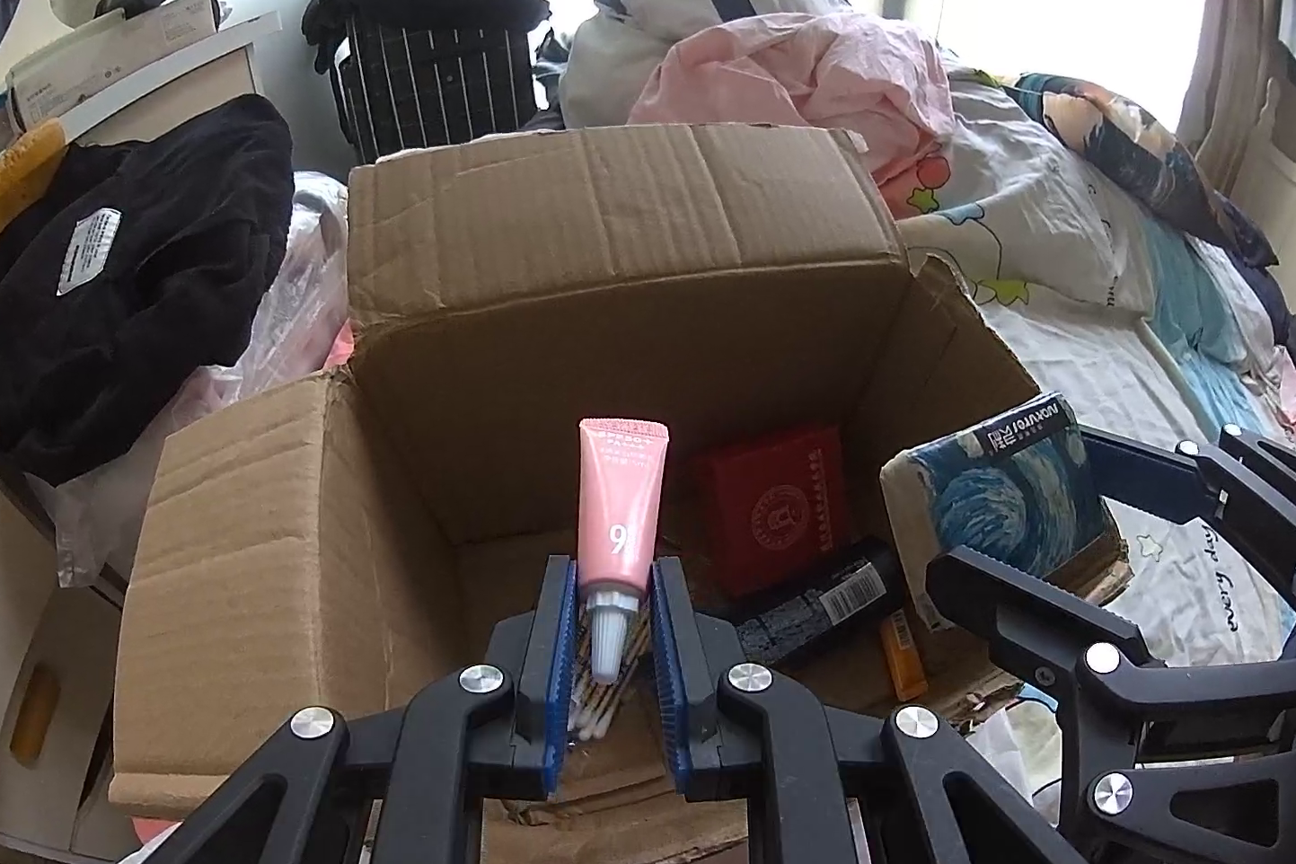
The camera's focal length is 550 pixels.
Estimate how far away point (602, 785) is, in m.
0.218
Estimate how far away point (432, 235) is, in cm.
18.9
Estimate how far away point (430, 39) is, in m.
0.611
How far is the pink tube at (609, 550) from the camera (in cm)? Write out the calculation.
Physical size ≈ 1.7 cm
Edges: (577, 550), (652, 551)
Size in pixels = √((652 - 577)² + (551 - 550)²) = 75 px
Depth = focal length · physical size / size in pixels = 550 · 1.7 / 75 = 12.5 cm
